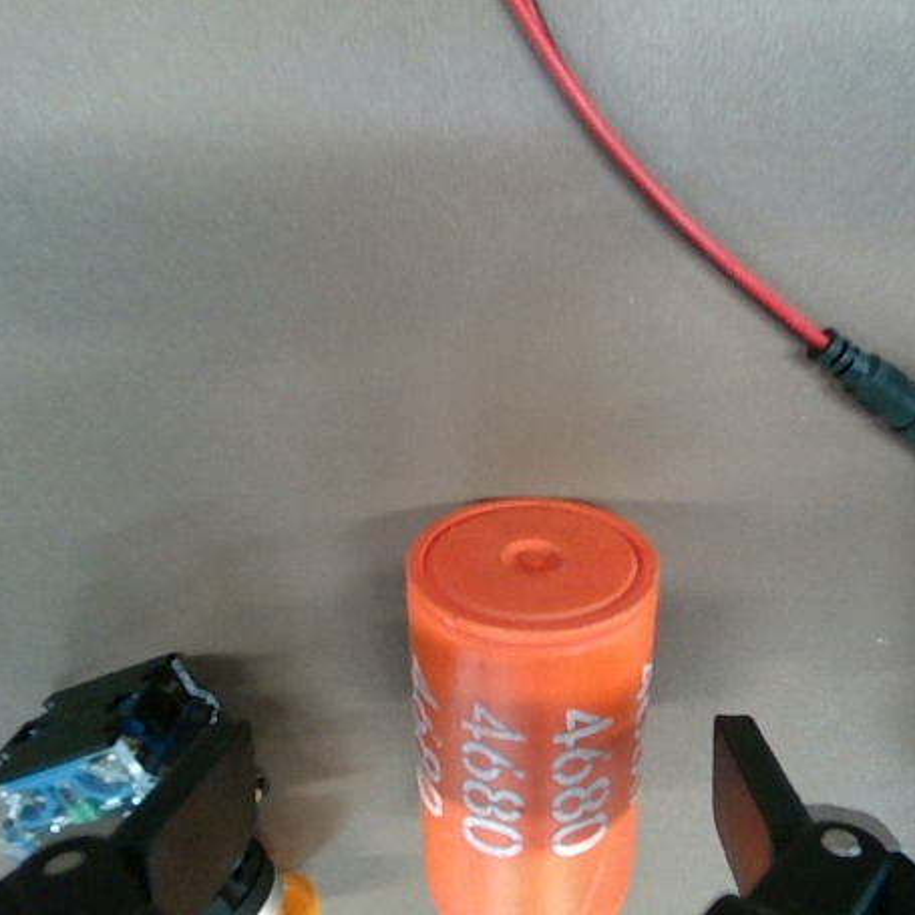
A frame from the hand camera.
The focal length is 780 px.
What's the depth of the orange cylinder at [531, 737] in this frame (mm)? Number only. 131
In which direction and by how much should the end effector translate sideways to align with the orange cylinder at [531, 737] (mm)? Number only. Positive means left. -9
